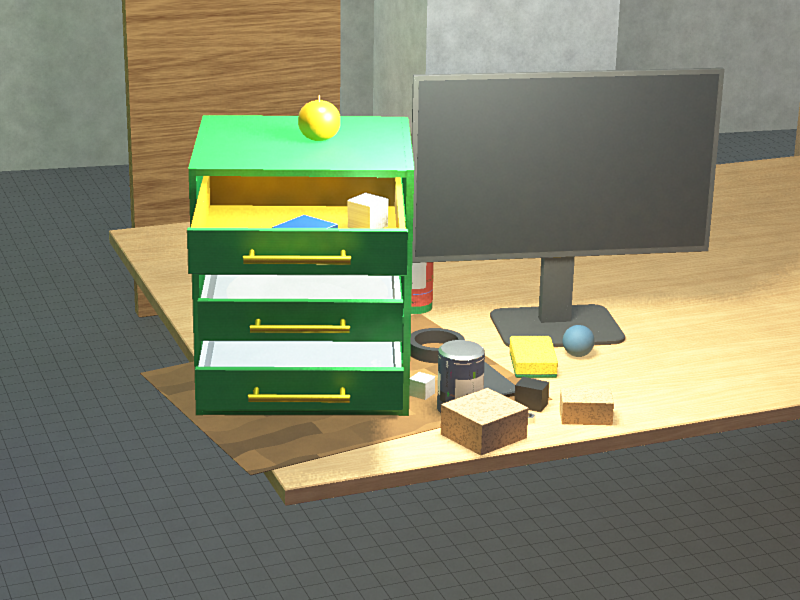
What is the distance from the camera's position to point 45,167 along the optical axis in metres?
6.239

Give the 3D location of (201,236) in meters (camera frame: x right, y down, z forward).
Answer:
(-0.276, -0.088, 2.426)

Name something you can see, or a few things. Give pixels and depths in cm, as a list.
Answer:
- can (459,370): 275.5 cm
- box (484,421): 266.8 cm

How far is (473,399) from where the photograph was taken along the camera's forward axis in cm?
274.0

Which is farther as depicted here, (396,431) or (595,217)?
(595,217)

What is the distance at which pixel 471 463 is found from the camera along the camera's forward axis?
2671 millimetres

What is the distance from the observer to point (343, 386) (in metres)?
2.587

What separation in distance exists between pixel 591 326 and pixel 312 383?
2.395 feet

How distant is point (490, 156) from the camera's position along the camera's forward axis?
3.001 m

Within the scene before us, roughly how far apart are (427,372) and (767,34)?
4.140 m

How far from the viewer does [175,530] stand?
3856 mm

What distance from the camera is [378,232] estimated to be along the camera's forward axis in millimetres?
2431

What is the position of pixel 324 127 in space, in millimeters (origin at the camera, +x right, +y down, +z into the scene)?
(-119, -271, 2745)

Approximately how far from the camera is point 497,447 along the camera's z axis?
2.696m

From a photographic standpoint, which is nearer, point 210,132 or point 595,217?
point 210,132

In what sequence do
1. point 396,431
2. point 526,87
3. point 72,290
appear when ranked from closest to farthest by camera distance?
point 396,431
point 526,87
point 72,290

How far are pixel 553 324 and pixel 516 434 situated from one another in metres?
0.465

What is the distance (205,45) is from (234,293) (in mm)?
2123
